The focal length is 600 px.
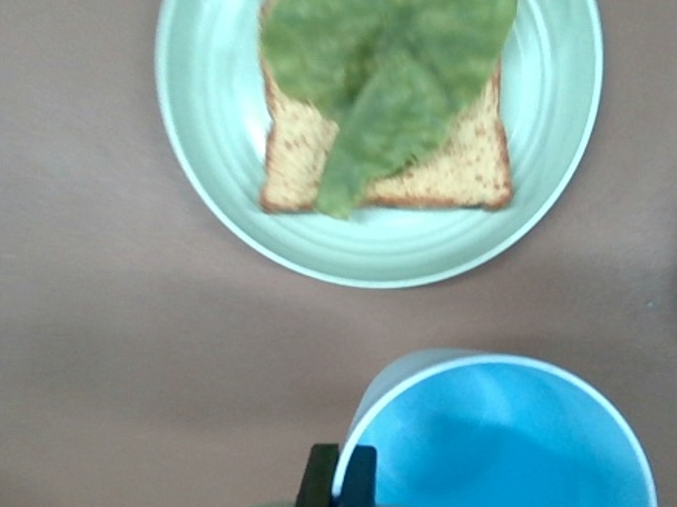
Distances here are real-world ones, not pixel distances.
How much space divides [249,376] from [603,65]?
0.767 ft

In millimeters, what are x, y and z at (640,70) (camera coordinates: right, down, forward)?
(148, -90, 284)

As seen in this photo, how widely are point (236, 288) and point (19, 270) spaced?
11.0 cm

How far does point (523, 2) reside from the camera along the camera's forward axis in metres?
0.276

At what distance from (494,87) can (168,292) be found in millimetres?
186

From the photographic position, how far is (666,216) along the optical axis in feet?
0.937

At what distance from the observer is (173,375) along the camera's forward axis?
0.307 metres

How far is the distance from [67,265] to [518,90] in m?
0.238

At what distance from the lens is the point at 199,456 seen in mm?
308

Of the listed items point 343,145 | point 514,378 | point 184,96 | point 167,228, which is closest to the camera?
point 514,378

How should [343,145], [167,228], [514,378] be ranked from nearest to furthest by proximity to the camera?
[514,378] < [343,145] < [167,228]

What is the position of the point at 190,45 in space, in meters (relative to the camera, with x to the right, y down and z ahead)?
(-0.068, -0.095, 0.283)

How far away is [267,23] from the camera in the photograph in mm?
268

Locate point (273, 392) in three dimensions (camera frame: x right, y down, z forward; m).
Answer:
(-0.033, 0.071, 0.304)

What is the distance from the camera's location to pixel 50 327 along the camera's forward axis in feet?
1.020

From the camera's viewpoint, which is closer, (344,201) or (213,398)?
(344,201)

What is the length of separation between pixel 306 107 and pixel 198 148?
54 millimetres

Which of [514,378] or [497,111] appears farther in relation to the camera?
[497,111]

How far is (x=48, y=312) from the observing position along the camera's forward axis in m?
0.311

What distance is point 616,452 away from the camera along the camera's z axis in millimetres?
148

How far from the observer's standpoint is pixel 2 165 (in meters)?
0.309

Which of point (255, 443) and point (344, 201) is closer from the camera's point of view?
point (344, 201)

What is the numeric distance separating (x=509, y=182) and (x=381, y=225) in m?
0.064
